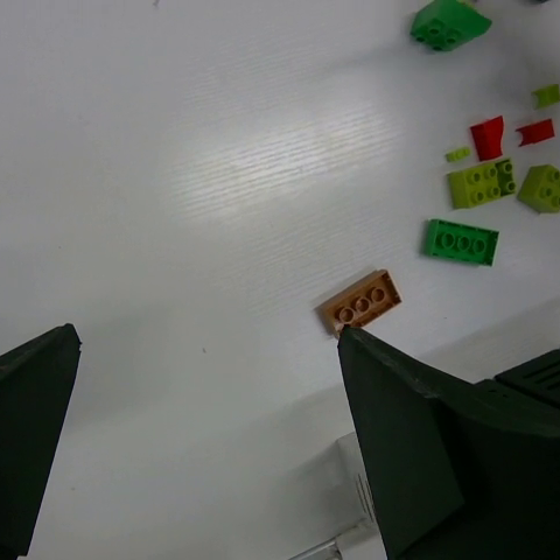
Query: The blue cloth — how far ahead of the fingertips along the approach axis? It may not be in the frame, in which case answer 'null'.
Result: null
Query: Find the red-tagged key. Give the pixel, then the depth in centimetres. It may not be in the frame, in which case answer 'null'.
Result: null
